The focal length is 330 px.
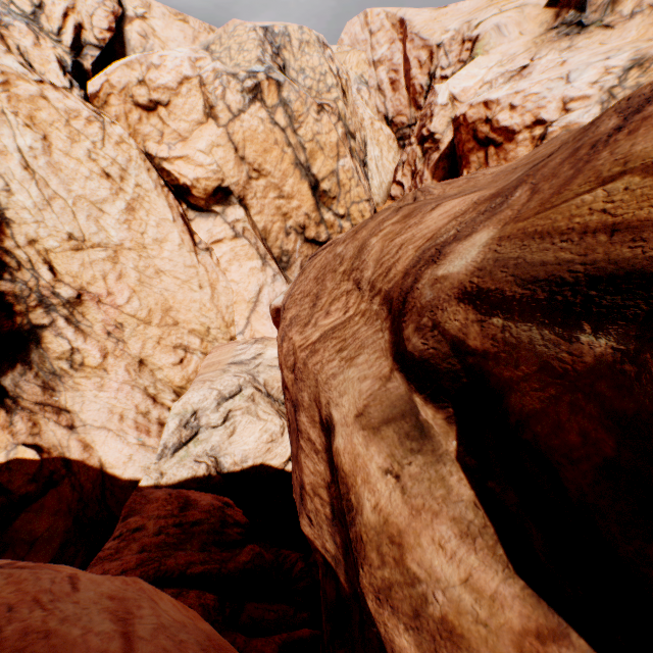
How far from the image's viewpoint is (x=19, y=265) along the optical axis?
1443 centimetres

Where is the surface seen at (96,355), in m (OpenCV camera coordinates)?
(-11.57, 1.46, 16.42)

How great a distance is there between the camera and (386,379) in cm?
480

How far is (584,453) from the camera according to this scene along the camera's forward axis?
226 cm

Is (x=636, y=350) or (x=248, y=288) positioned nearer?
(x=636, y=350)

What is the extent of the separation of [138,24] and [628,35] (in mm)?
33330

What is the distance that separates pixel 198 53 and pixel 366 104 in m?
22.0

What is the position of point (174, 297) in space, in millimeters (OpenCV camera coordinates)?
(-9339, -1792, 20125)

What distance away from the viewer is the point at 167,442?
48.0 feet

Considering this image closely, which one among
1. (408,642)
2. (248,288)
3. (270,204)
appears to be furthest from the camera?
(270,204)

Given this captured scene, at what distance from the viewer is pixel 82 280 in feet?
54.4

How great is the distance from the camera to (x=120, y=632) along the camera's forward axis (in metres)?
2.88

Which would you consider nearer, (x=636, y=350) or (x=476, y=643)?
(x=636, y=350)

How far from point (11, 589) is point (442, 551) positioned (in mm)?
4150

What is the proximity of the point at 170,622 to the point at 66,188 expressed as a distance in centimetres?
2087

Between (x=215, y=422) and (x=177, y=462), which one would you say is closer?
(x=177, y=462)

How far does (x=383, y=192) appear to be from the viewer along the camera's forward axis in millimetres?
36969

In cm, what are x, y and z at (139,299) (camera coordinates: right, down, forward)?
(-1063, -153, 1853)

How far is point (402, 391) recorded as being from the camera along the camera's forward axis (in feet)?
15.1

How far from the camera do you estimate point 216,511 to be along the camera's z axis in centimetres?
1157

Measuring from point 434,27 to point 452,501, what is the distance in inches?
1753

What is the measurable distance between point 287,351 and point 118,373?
44.5 feet

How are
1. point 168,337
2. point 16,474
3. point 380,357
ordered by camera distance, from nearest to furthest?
point 380,357 < point 16,474 < point 168,337
